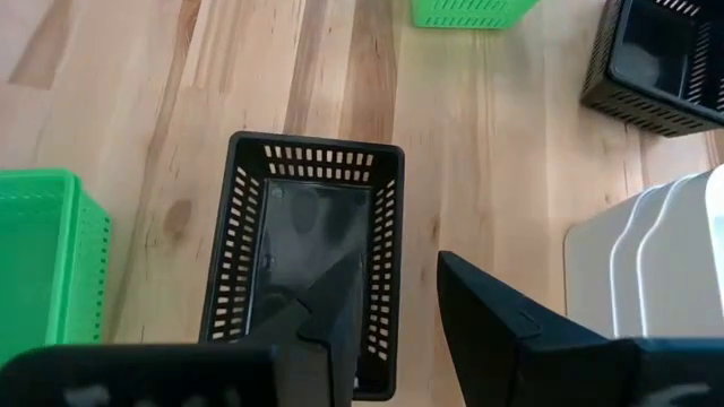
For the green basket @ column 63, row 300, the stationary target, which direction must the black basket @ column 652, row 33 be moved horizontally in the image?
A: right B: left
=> B
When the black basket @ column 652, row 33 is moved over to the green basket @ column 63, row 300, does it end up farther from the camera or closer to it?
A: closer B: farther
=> A
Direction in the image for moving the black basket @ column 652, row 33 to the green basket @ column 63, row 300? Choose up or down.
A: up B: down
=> B
